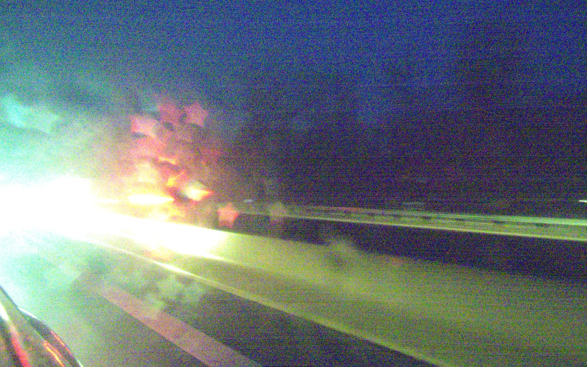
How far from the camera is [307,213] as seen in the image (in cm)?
585

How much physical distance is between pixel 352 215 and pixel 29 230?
11971 millimetres

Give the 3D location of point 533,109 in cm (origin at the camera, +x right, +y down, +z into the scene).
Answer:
(1595, -461, 1994)

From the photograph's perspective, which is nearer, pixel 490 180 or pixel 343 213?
pixel 343 213

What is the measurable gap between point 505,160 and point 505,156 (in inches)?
13.5

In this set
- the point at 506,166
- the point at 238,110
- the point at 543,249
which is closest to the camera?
the point at 238,110

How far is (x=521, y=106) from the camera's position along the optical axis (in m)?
20.7

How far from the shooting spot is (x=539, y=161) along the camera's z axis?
34.1 m

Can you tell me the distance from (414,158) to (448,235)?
3903 centimetres

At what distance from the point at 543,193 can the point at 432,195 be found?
1130cm

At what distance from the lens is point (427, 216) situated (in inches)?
802

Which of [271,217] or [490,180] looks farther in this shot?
[490,180]

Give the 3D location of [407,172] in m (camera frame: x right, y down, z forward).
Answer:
(15.49, -1.29, 39.79)

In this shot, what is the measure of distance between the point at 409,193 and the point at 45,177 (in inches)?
1607

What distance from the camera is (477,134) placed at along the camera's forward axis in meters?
20.4

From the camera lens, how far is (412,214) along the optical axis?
68.5 feet

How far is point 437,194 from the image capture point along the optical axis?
129ft

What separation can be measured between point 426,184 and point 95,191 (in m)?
53.8

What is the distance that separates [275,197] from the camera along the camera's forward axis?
188ft

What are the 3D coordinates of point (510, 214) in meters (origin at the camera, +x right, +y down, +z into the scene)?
(12.57, 1.75, 17.30)

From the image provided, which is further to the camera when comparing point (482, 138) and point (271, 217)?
point (482, 138)

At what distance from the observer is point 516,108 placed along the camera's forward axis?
2098 centimetres

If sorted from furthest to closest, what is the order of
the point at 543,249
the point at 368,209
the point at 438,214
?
the point at 368,209 → the point at 438,214 → the point at 543,249
